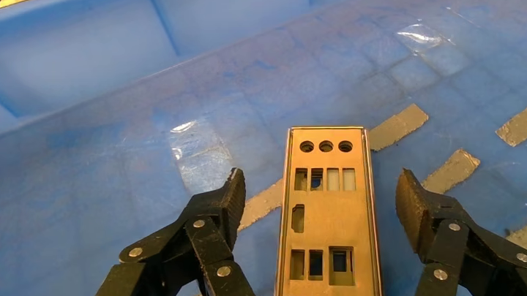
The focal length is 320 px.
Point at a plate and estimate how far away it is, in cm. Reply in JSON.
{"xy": [328, 224], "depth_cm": 16.0}
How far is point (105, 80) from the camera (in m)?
0.249
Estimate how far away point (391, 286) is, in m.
0.159
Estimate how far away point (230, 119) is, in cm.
22.9
